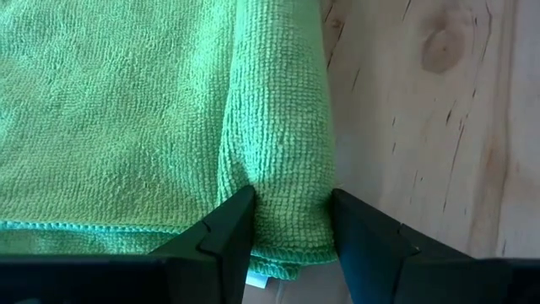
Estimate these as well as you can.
How far in the gripper's pointing direction does the green towel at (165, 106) lie beyond the fingertips?
A. 6.5 centimeters B. 9.7 centimeters C. 4.4 centimeters D. 2.9 centimeters
C.
to point at the green towel how must the gripper move in left right and up down
A. right by 6.5 centimeters; up by 3.0 centimeters B. right by 6.5 centimeters; down by 3.0 centimeters C. left by 6.5 centimeters; down by 3.0 centimeters D. left by 6.5 centimeters; up by 3.0 centimeters
D.
